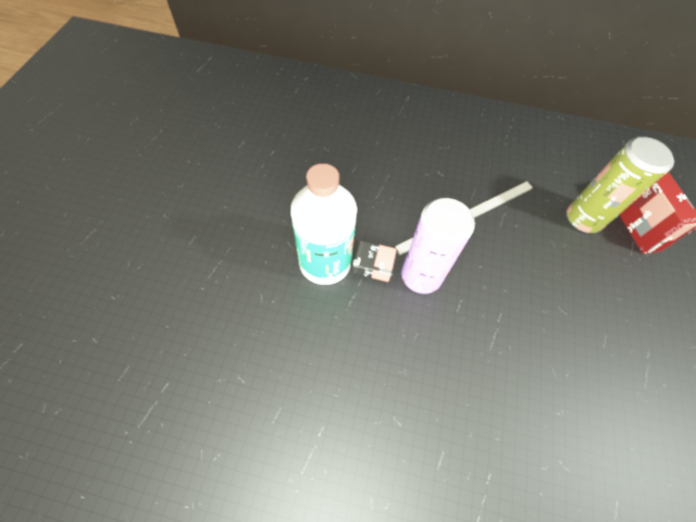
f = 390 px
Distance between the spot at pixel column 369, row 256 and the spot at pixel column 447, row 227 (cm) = 13.4
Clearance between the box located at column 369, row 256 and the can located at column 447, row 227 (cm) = 1.2
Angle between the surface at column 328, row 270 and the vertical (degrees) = 0
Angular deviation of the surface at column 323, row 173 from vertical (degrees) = 90
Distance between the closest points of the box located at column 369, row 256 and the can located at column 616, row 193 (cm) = 25.8
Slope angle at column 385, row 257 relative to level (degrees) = 0
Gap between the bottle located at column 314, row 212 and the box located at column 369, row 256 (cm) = 0.4
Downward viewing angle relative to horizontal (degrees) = 62
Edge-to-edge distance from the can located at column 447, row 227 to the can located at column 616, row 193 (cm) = 20.8
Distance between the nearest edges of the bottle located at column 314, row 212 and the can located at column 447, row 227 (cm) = 6.7
